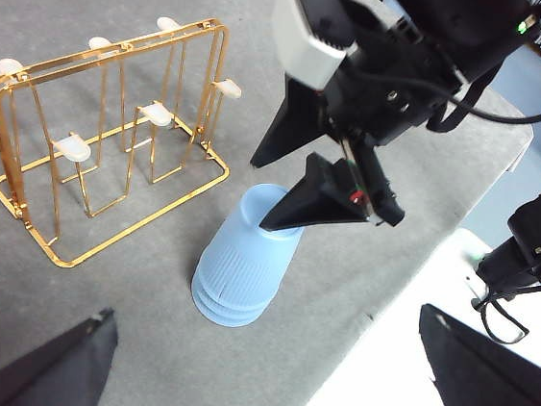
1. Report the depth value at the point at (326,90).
30.6 centimeters
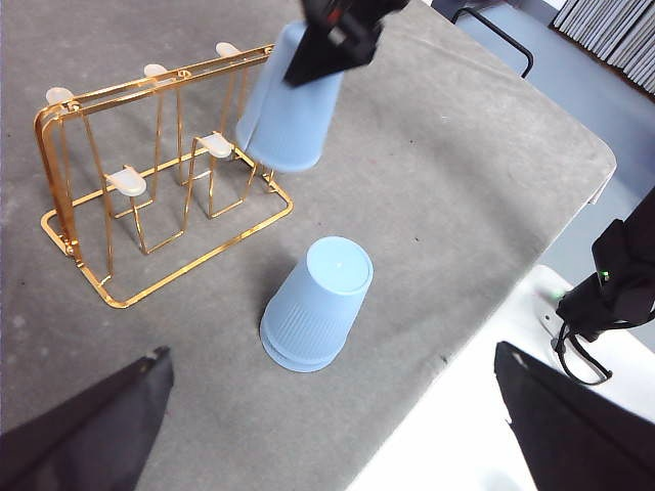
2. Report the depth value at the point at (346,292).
35.6 centimeters
